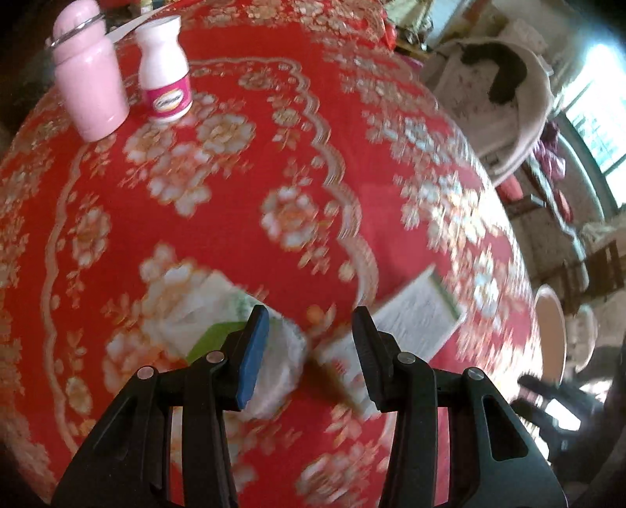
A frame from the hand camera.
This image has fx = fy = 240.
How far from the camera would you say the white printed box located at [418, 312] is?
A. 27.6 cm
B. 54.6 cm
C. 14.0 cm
C.
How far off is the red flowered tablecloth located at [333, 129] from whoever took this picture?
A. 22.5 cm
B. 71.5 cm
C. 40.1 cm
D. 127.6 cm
A.
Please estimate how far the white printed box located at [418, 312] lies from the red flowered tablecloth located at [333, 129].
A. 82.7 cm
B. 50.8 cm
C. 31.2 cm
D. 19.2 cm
D.
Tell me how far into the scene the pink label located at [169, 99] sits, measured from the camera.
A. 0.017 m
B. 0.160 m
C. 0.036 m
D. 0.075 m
B.
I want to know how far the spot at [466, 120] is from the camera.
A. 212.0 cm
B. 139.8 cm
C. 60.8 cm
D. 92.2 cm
C.
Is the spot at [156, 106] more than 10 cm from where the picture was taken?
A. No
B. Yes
B.
